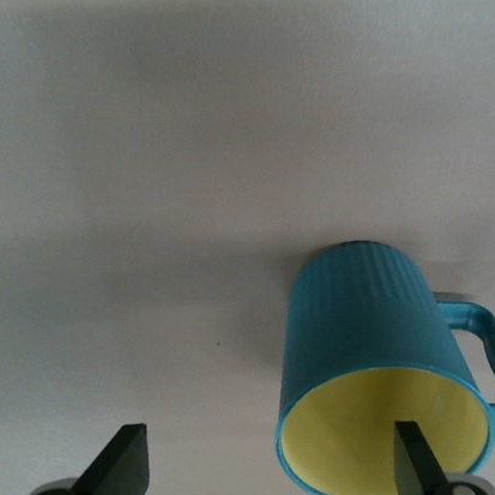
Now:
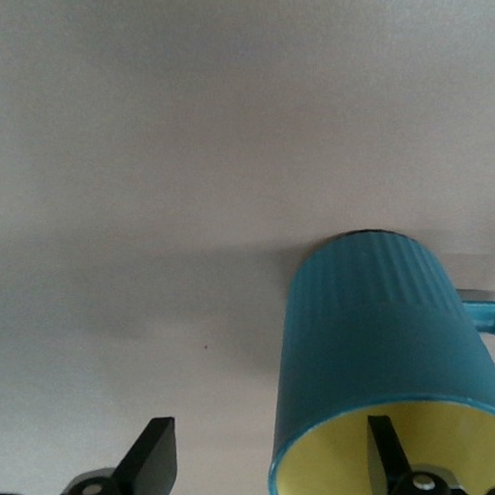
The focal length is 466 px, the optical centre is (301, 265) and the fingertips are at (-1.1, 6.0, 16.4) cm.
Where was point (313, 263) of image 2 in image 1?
[311, 269]
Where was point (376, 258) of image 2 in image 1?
[364, 263]
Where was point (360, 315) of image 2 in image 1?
[349, 308]
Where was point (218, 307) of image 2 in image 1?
[230, 308]
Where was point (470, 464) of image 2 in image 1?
[443, 430]
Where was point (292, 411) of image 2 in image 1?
[294, 381]
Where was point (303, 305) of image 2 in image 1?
[303, 302]
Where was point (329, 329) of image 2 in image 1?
[324, 319]
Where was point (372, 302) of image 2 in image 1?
[359, 298]
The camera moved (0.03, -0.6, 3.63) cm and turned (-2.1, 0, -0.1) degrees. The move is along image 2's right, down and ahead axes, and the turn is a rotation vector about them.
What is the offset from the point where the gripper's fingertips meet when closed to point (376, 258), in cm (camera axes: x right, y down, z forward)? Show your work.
Same point in image 1: (364, 263)
Lens distortion: small
Corrected for the turn = (364, 263) rotated by (2.1, 0, 0.1) degrees = (364, 246)
Parallax in x = 364 − 376 = -12 px
Pixels from centre = 364 − 301 = 63 px
Depth = (focal length × move right − pixels from centre × move ahead) / parallax = (466 × 0.03 − 63 × 3.63) / (-12) = (13.98 − 228.69) / (-12) = -214.71 / (-12) = 17.9 cm
Right of the camera = (x − centre x) × depth / focal length = (376 − 301) × 17.9 / 466 = 2.9 cm
Down from the camera = (y − centre y) × depth / focal length = (258 − 265) × 17.9 / 466 = -0.3 cm
Offset = (right, down, depth) − fingertips = (2.9, -0.3, 17.9) − (-1.1, 6.0, 16.4) = (4.0, -6.3, 1.5) cm
Between the fingers? no
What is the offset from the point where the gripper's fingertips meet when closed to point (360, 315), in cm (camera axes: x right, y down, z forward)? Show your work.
Same point in image 1: (349, 308)
Lens distortion: small
Corrected for the turn = (349, 308) rotated by (2.1, 0, 0.1) degrees = (349, 291)
Parallax in y = 291 − 315 = -24 px
Pixels from centre = 291 − 265 = 26 px
Depth = (focal length × move down − pixels from centre × move ahead) / parallax = (466 × (-0.6) − 26 × 3.63) / (-24) = (-279.6 − 94.38) / (-24) = -373.98 / (-24) = 15.6 cm
Right of the camera = (x − centre x) × depth / focal length = (360 − 301) × 15.6 / 466 = 2.0 cm
Down from the camera = (y − centre y) × depth / focal length = (315 − 265) × 15.6 / 466 = 1.7 cm
Offset = (right, down, depth) − fingertips = (2.0, 1.7, 15.6) − (-1.1, 6.0, 16.4) = (3.1, -4.3, -0.8) cm
Between the fingers? no
